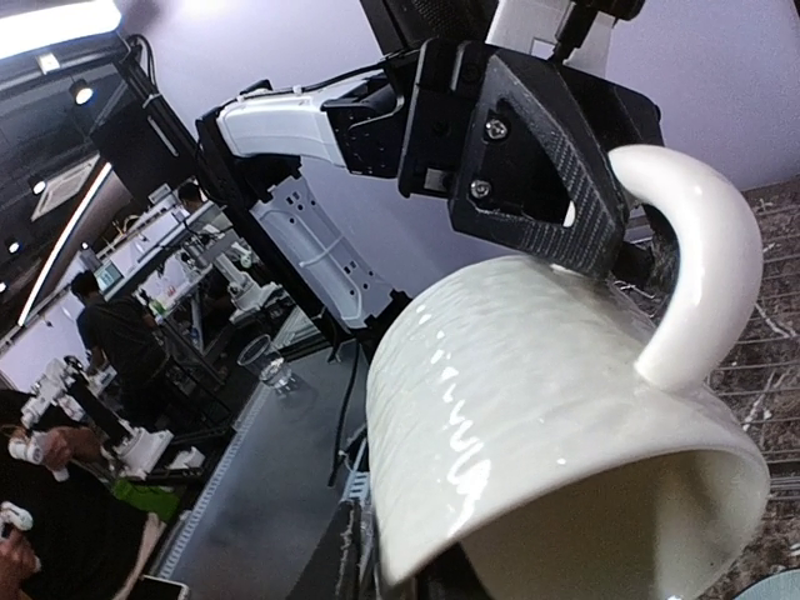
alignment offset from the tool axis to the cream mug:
right: 2.5cm and up: 4.2cm
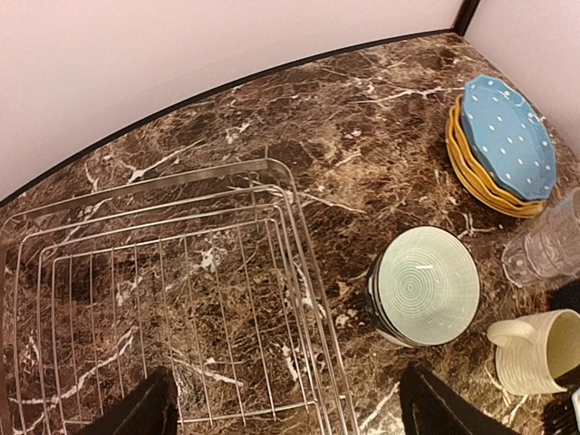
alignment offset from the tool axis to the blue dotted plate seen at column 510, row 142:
right: 31.6cm and up: 4.4cm
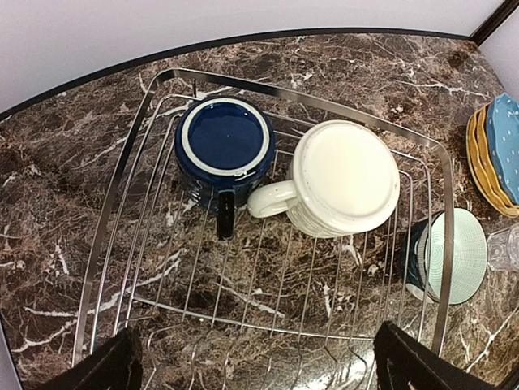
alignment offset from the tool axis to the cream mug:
right: 6.7cm and up: 0.3cm
